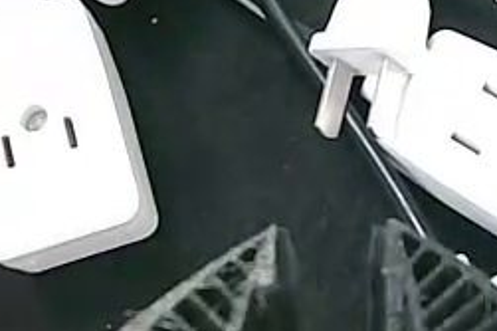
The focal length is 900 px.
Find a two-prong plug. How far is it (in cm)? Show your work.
Location: (373, 34)
Edge pixels: (340, 0), (426, 36)
Size in pixels = √((426 − 340)² + (36 − 0)²) = 93 px
True size ≈ 1.9 cm
Distance = focal length × true size ÷ size in pixels = 900 × 1.9 ÷ 93 = 18.4 cm
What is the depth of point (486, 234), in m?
0.188
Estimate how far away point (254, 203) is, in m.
0.189
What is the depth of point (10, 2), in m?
0.179
